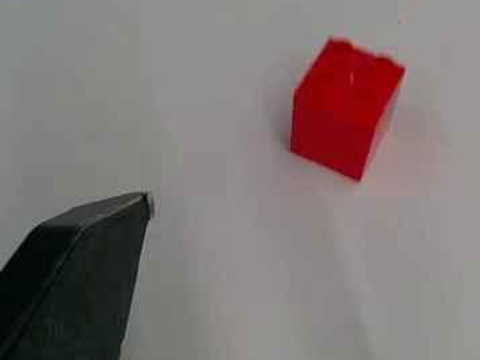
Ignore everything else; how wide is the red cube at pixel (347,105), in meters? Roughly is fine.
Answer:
0.03 meters
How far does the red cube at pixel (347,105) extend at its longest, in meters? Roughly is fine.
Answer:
0.05 meters
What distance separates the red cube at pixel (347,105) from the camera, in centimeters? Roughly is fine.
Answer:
18 centimeters
